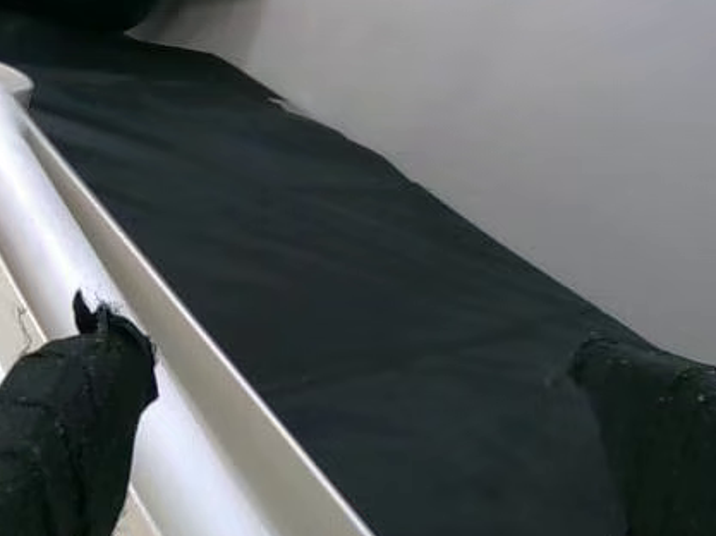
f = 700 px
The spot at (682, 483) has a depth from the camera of 8 centimeters.
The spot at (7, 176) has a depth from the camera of 32 centimeters.
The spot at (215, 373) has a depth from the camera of 24 centimeters.
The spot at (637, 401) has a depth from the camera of 9 centimeters.
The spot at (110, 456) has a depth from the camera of 8 centimeters.
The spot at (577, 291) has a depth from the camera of 55 centimeters.
